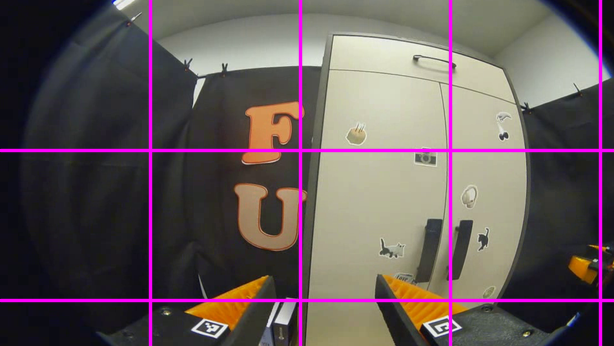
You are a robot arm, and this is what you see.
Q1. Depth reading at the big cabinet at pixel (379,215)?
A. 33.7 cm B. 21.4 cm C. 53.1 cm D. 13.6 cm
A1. A.

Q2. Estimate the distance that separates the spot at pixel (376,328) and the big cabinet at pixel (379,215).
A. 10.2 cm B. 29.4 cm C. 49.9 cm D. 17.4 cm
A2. B.

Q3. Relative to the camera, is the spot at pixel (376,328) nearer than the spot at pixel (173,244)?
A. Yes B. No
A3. A.

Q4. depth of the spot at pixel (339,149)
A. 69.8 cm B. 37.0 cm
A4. B.

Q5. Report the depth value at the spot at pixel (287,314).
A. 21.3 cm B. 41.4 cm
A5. B.

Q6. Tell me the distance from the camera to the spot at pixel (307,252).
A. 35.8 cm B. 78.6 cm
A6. A.

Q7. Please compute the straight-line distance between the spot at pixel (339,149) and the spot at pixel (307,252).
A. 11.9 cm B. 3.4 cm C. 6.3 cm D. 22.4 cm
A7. D.

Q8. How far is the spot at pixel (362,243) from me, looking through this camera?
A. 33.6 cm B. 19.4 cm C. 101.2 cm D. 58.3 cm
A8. A.

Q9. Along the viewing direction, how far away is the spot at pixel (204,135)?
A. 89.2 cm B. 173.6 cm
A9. A.

